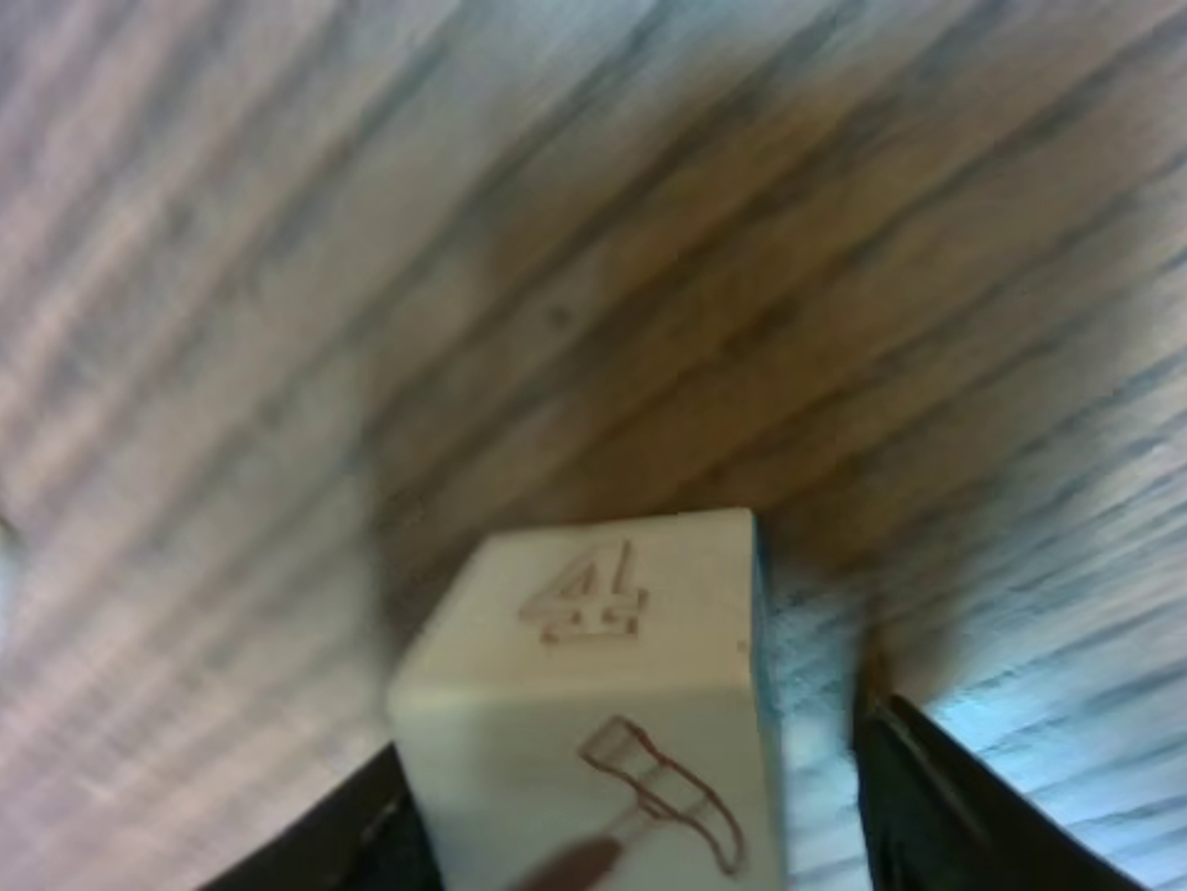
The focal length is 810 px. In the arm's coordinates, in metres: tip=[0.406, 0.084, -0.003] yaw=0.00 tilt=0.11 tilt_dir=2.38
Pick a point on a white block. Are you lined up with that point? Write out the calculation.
White block: pixel (587, 731)
Going straight down, the gripper lands at: (671, 714)
Error right in the picture ~ -0.005 m
Error up in the picture ~ 0.019 m, ignoring height (the point only appears below the landing spot because of the viewpoint)
Picture right, in the arm's axes = (cos(yaw), sin(yaw)) = (cos(0.00), sin(0.00)) = (1.000, 0.000)
Picture up, in the arm's axes = (-sin(yaw), cos(yaw)) = (0.000, 1.000)
Move = error right * picture right + error up * picture up = -0.005 * (1.000, 0.000) + 0.019 * (0.000, 1.000) = (-0.005, 0.019) m
Target = tip + move = (0.406, 0.084) + (-0.005, 0.019) = (0.401, 0.103) m
Length of the move = sqrt((-0.005)**2 + 0.019**2) = 0.01965 m
Lined up (within 0.02 m)? 0.01965 < 0.02, so yes
